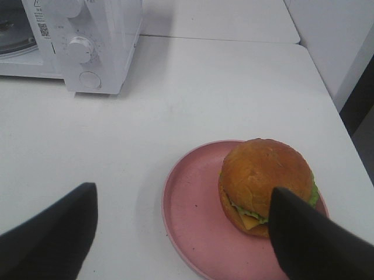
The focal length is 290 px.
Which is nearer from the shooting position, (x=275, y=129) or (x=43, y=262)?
(x=43, y=262)

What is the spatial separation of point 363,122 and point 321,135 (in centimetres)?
82.8

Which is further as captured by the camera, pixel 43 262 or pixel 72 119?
pixel 72 119

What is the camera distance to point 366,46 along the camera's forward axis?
481 mm

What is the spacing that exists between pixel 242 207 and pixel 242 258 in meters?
0.063

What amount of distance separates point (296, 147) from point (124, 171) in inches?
10.71

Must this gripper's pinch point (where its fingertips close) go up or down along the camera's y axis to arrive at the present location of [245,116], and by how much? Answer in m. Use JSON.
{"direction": "up", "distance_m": 0.055}

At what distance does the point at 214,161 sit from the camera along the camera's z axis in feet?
1.399

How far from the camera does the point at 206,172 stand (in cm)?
41.7

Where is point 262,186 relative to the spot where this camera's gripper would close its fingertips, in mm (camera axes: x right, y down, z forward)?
(77, 27, 181)

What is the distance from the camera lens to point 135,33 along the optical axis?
2.112ft

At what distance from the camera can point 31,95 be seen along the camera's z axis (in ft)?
1.766

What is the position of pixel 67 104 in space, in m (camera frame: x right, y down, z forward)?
(-0.215, -0.046, 0.525)

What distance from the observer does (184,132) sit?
1.593 ft

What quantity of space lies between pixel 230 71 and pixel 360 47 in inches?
9.23

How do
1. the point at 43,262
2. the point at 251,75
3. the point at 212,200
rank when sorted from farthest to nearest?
the point at 251,75 > the point at 212,200 > the point at 43,262

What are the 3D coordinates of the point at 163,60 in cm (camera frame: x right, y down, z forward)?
(-5.2, -15.1, 63.5)

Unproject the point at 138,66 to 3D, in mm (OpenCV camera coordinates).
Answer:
(-102, -132, 615)

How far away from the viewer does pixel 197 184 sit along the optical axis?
0.403 meters

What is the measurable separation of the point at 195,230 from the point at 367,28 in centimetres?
41.2

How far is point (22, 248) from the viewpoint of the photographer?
0.069 metres

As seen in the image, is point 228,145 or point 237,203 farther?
point 228,145

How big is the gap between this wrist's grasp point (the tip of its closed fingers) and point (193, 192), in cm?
27.9

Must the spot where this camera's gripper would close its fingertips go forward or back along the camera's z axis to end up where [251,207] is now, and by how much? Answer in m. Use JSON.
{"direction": "forward", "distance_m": 0.194}

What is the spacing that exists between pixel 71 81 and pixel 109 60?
85mm

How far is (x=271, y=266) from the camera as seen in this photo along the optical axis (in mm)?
333

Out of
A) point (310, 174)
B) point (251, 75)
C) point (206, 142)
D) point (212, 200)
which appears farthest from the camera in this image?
point (251, 75)
